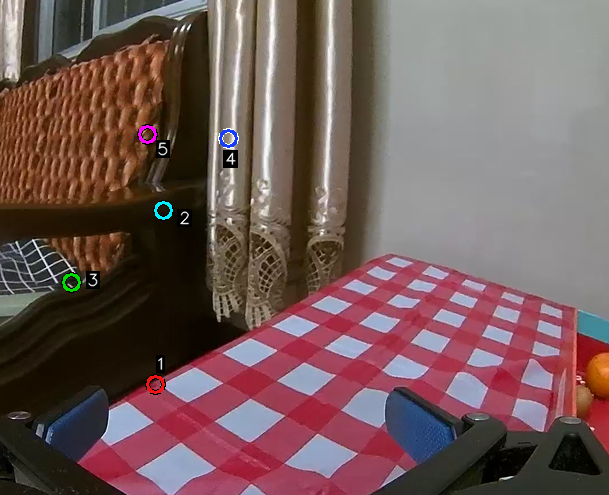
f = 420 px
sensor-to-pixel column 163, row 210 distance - 0.636 meters
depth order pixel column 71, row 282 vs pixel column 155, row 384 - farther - Pixel column 71, row 282
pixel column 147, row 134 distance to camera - 0.681 meters
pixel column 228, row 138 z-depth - 0.599 meters
